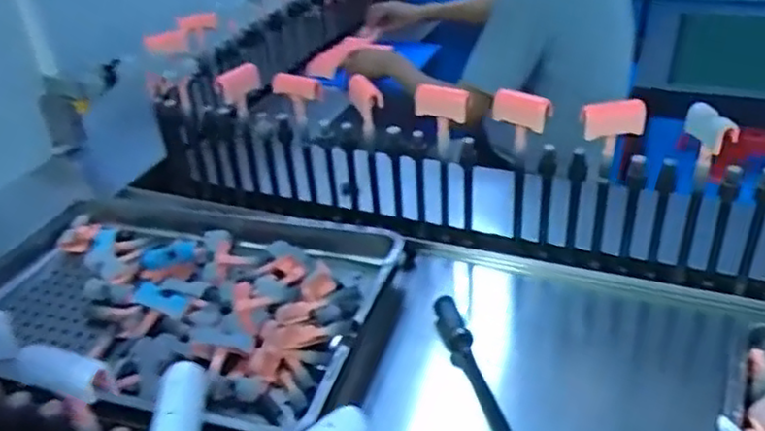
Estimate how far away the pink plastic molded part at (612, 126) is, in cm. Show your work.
Opposite edges: (582, 119), (645, 119)
Physical span ~ 8.3 cm
Span in the image = 645 - 582 = 63 px
Focal length ~ 680 px
Distance from the camera = focal length * physical span / span in the image = 680 * 8.3 / 63 = 89.6 cm
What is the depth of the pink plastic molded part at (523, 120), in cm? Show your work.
Opposite edges: (519, 91), (519, 154)
Physical span ~ 8.6 cm
Span in the image = 154 - 91 = 63 px
Distance from the camera = focal length * physical span / span in the image = 680 * 8.6 / 63 = 92.8 cm
